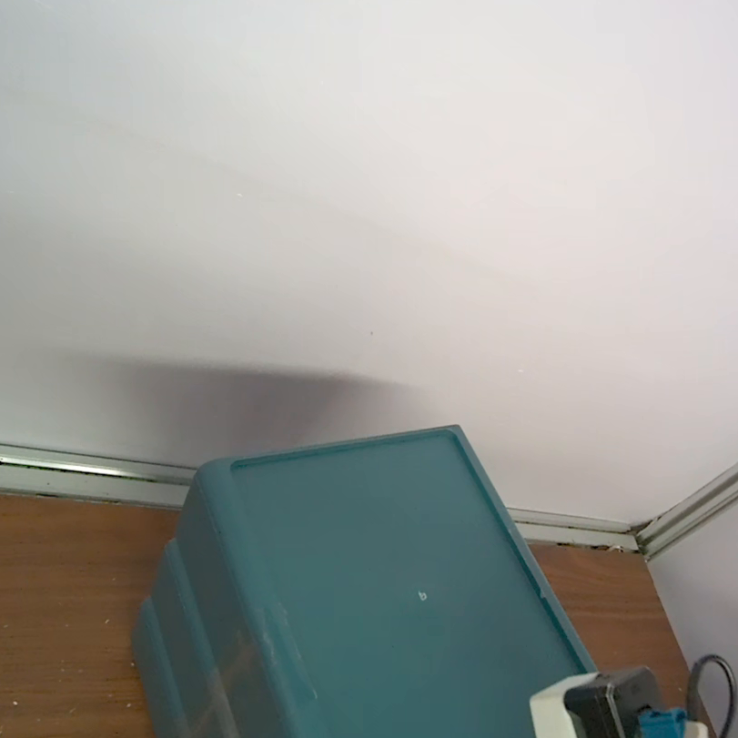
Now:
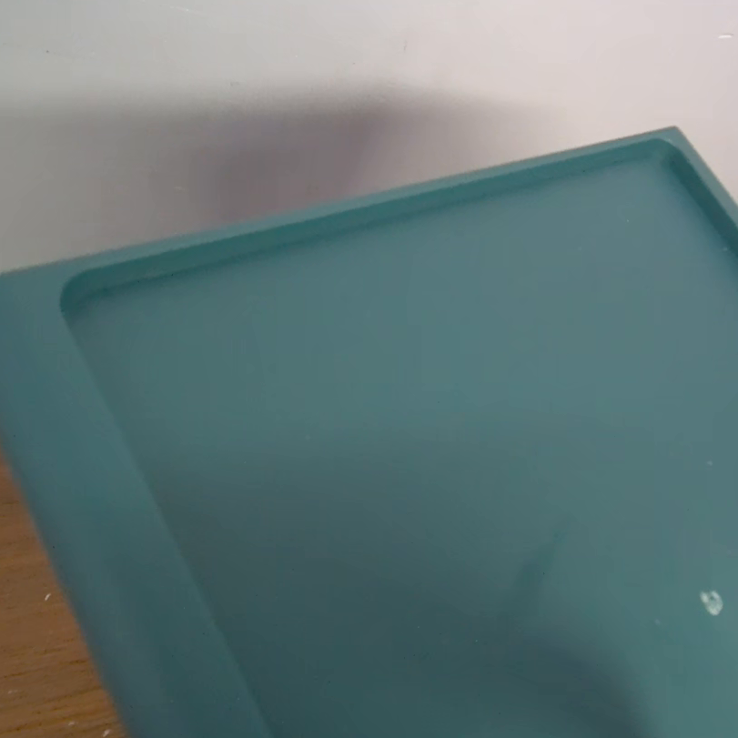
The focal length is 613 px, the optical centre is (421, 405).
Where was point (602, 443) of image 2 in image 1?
[393, 535]
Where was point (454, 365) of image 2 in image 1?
[344, 500]
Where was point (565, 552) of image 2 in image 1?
[371, 565]
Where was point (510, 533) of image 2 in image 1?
[353, 555]
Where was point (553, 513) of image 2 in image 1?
[370, 553]
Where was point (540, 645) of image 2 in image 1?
[356, 587]
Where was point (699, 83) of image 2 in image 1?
[509, 386]
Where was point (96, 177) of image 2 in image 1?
[189, 394]
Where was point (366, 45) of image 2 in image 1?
[336, 355]
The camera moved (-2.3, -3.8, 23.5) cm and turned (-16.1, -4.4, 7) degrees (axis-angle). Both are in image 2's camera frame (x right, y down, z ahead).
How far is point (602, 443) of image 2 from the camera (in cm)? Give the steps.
In image 1: (393, 535)
Lens distortion: small, but non-square pixels can throw off triangulation
Estimated depth ≈ 12.4 cm
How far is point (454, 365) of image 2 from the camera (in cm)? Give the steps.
In image 1: (344, 500)
Lens distortion: small
With the camera's turn undone = (344, 500) rotated by (16.1, 4.4, -7) degrees = (393, 333)
Parallax in x = 393 − 454 = -61 px
Pixels from centre = 393 − 421 = -28 px
Depth = (focal length × move right − pixels from centre × move ahead) ÷ parallax = (613 × (-2.3) − (-28) × 23.5) ÷ (-61) = (-1409.9 − (-658)) ÷ (-61) = -751.9 ÷ (-61) = 12.3 cm
